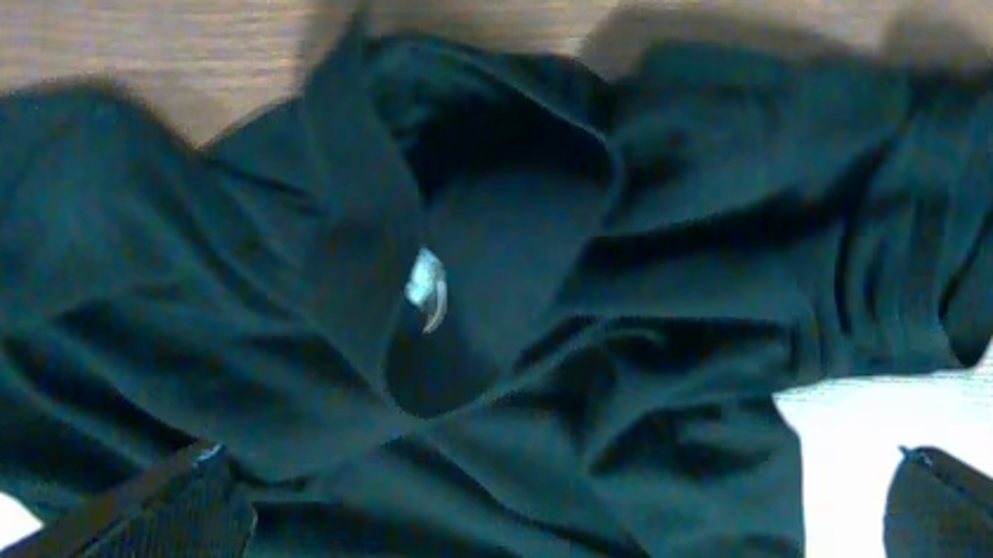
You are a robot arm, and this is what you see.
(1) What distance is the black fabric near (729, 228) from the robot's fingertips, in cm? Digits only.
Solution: 23.4
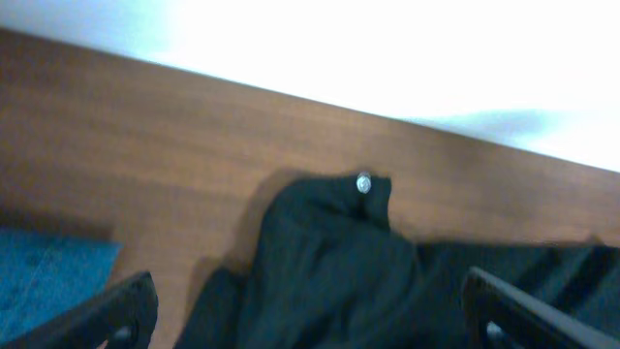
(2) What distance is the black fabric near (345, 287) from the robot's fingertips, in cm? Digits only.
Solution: 26.6
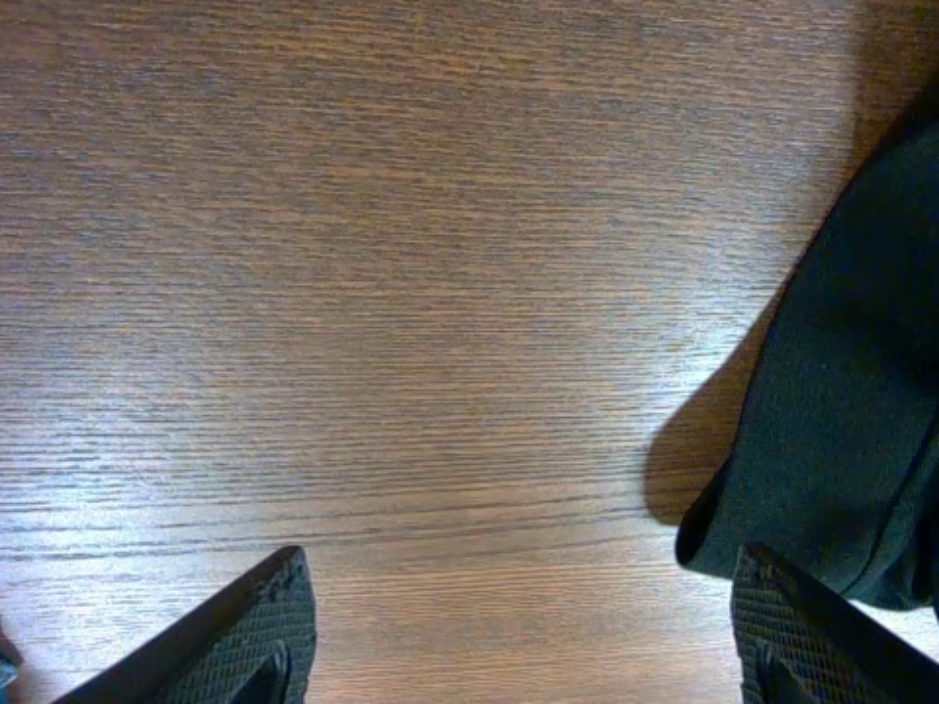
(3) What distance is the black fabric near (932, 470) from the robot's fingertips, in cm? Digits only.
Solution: 17.7
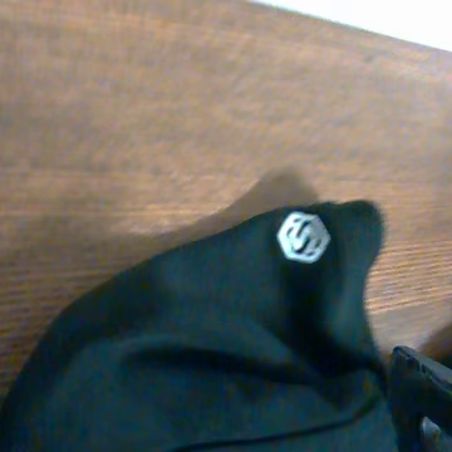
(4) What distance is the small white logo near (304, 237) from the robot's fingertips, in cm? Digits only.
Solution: 7.7
